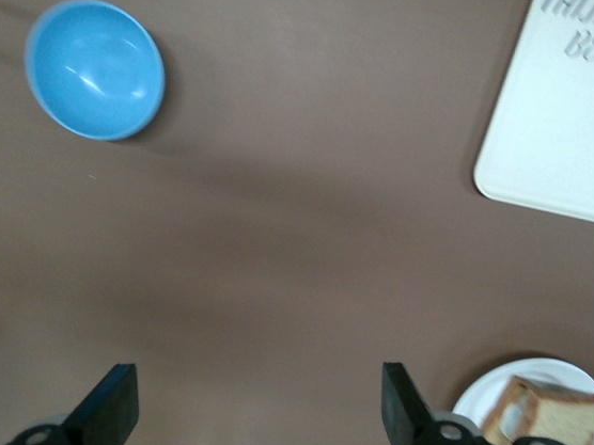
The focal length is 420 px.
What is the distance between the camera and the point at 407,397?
124 millimetres

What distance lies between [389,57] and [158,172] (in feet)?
0.981

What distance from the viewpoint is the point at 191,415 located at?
1.937ft

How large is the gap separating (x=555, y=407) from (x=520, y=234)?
0.227 m

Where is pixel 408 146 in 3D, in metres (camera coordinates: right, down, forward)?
(0.133, -0.091, 0.495)

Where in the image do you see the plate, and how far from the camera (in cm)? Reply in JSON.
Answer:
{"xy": [477, 399], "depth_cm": 59.0}

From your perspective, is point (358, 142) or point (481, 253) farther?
point (481, 253)

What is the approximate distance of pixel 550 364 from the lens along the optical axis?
0.561 metres

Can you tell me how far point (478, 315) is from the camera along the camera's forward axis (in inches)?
22.25

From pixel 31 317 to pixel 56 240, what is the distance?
11.8 cm

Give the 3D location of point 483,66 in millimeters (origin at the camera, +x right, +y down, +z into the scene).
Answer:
(213, -179, 473)

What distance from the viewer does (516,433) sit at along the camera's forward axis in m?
0.565

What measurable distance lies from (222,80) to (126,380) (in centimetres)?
39.0

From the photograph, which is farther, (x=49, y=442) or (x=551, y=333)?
(x=551, y=333)

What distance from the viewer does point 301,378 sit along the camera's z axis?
580 mm

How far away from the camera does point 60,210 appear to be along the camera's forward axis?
498 millimetres

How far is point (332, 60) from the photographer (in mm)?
463

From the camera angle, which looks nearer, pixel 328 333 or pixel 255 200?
pixel 255 200
